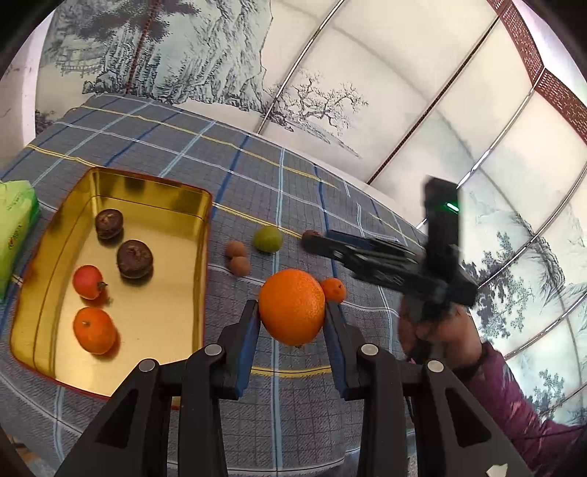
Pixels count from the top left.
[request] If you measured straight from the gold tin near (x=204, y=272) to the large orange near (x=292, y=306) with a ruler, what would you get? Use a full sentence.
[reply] The 3D distance between the gold tin near (x=204, y=272) and the large orange near (x=292, y=306) comes to 12.0 centimetres.
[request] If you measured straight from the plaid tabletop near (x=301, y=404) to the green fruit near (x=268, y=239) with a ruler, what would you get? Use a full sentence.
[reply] The 3D distance between the plaid tabletop near (x=301, y=404) and the green fruit near (x=268, y=239) comes to 20.1 centimetres.
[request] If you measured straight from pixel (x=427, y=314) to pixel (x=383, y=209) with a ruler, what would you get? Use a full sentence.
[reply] The 3D distance between pixel (x=427, y=314) and pixel (x=383, y=209) comes to 56.8 centimetres.
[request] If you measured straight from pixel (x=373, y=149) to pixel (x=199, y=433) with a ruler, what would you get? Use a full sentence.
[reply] The 3D distance between pixel (x=373, y=149) and pixel (x=199, y=433) comes to 91.4 centimetres.
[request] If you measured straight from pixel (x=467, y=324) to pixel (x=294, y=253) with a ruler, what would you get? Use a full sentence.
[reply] The 3D distance between pixel (x=467, y=324) and pixel (x=294, y=253) comes to 25.2 centimetres.
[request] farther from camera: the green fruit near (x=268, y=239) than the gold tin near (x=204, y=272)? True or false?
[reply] true
